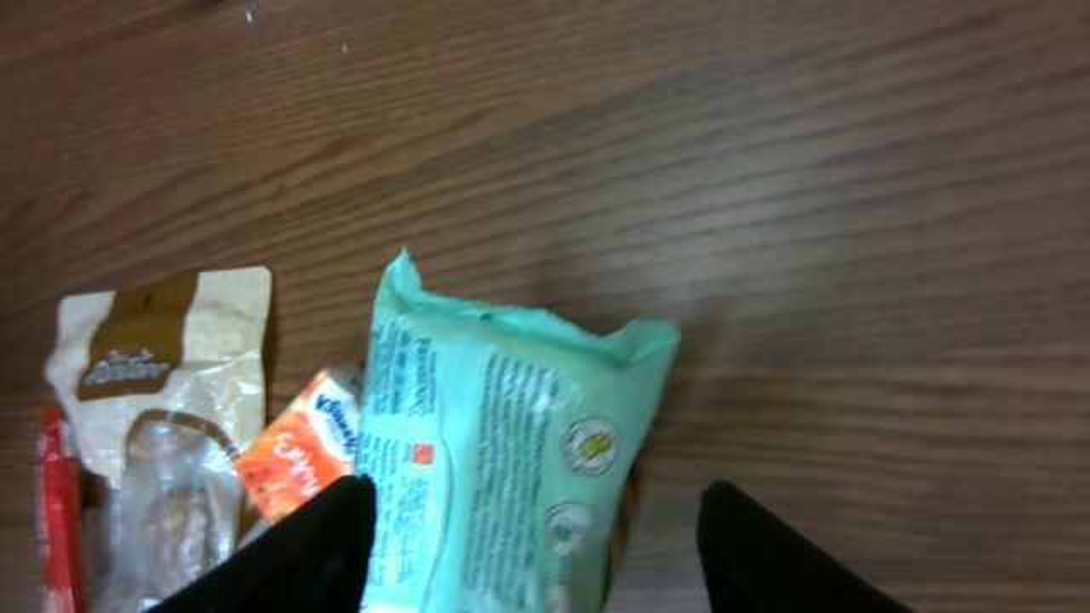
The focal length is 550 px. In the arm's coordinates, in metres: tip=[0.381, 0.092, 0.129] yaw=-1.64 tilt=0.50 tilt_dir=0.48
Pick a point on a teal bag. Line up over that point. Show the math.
Teal bag: pixel (513, 399)
Going straight down, the gripper lands at: (571, 466)
Gap right in the picture ≈ -0.013 m
Gap up in the picture ≈ 0.013 m
Picture right, in the arm's axes = (cos(yaw), sin(yaw)) = (cos(-1.64), sin(-1.64)) = (-0.069, -0.998)
Picture up, in the arm's axes = (-sin(yaw), cos(yaw)) = (0.998, -0.069)
Move = gap right × picture right + gap up × picture up = -0.013 × (-0.069, -0.998) + 0.013 × (0.998, -0.069) = (0.014, 0.012) m
Target = tip + move = (0.381, 0.092) + (0.014, 0.012) = (0.395, 0.104) m
Distance to move = √(0.014² + 0.012²) = 0.018 m
Lined up before moving (within 0.02 m)? 0.018 < 0.02, so yes
